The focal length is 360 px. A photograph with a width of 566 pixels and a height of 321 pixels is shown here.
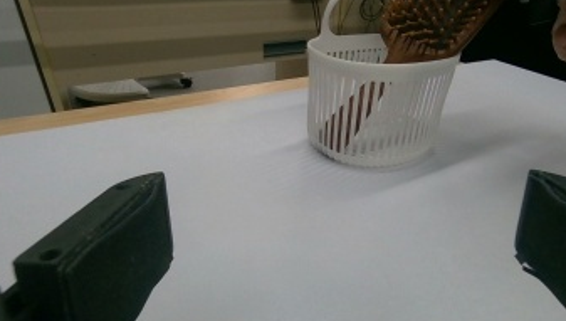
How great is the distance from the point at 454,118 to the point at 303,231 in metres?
0.270

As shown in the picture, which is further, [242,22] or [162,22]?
[242,22]

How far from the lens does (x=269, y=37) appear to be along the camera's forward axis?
152.9 centimetres

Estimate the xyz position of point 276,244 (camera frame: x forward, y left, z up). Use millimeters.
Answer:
(232, 4, -53)

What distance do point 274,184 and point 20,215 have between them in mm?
174

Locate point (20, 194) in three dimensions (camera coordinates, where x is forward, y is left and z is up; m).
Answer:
(0.272, 0.189, -0.024)

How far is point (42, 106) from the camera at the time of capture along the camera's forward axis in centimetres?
122.6

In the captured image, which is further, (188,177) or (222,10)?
(222,10)

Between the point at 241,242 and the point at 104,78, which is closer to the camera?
the point at 241,242

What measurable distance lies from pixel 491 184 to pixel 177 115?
0.314 meters

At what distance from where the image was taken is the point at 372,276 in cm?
21.0

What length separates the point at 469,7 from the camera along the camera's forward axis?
0.916 ft

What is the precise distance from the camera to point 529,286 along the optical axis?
0.668ft

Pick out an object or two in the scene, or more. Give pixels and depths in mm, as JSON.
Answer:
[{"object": "basket", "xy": [378, 99], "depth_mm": 273}]

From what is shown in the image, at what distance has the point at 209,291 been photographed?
0.200m

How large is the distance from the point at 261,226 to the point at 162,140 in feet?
0.514

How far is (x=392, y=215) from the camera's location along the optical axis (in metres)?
0.259

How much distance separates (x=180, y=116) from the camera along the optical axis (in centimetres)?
39.7
